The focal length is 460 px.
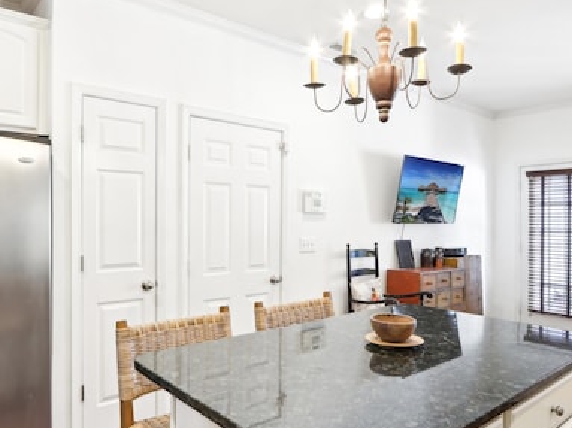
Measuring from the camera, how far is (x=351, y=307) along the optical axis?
4.10 metres

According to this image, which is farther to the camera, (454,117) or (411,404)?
(454,117)

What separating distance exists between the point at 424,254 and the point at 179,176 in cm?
289

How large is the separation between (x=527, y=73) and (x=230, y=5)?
3046 mm

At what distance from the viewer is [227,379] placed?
132 centimetres

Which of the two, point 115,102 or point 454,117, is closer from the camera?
point 115,102

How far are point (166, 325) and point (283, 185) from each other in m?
2.05

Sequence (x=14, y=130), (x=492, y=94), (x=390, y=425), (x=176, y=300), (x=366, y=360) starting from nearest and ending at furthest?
(x=390, y=425) < (x=366, y=360) < (x=14, y=130) < (x=176, y=300) < (x=492, y=94)

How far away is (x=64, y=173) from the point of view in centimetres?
261

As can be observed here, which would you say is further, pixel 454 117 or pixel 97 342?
pixel 454 117

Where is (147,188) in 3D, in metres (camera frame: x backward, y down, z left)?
(-2.93, -0.16, 0.89)

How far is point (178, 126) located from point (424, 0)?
1.79m

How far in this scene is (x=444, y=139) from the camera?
5344 mm

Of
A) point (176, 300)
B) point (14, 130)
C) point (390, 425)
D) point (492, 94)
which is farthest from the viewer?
point (492, 94)

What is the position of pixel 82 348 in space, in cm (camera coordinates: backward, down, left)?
(-266, 79, 119)

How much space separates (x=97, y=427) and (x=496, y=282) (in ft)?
16.8

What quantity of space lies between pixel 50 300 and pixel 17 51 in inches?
54.2

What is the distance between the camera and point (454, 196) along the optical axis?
5.28 meters

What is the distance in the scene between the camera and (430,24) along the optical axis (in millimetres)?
3364

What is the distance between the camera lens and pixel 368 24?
3.34m

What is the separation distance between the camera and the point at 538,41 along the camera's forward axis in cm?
374

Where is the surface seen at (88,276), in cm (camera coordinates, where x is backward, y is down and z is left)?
(-269, 37, 116)

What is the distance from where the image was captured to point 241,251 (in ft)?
11.1
